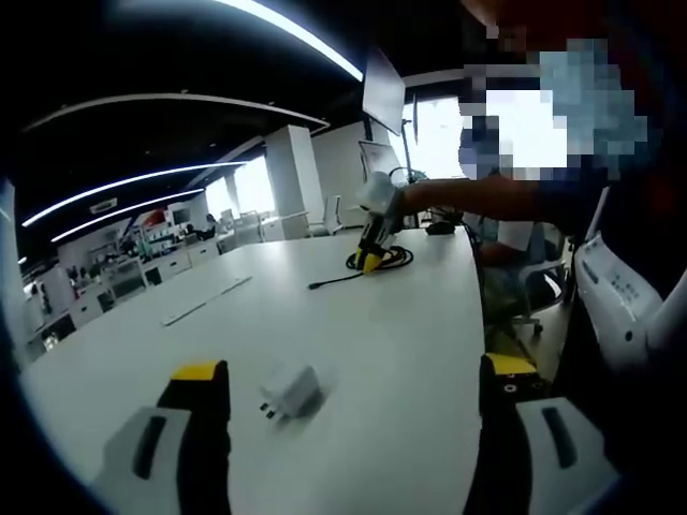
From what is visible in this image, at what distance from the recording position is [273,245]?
1.08 meters

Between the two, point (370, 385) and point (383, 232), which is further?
point (383, 232)

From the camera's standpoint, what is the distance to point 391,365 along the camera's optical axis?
0.22 m

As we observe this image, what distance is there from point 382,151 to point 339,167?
13.490 feet

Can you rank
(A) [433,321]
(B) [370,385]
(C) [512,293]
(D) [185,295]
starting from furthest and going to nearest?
(C) [512,293] > (D) [185,295] > (A) [433,321] > (B) [370,385]

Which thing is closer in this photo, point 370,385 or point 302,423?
point 302,423

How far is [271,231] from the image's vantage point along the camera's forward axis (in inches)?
125.55

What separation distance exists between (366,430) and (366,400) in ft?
0.11

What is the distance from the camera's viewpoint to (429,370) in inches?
7.72

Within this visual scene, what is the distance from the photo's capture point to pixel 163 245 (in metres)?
4.14

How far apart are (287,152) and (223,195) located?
2.90 metres

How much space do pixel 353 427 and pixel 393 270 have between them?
34.9cm

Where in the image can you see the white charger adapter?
[290,393]

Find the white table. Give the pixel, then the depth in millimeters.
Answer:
(407,333), 264 millimeters

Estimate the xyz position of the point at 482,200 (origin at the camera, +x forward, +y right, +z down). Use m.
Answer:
(0.360, 0.247, -0.108)

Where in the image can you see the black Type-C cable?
(378, 260)

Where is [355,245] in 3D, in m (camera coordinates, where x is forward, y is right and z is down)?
(0.745, 0.021, -0.043)

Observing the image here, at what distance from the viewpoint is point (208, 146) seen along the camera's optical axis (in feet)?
12.15

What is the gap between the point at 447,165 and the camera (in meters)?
4.02

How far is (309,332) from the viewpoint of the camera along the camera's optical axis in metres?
0.31
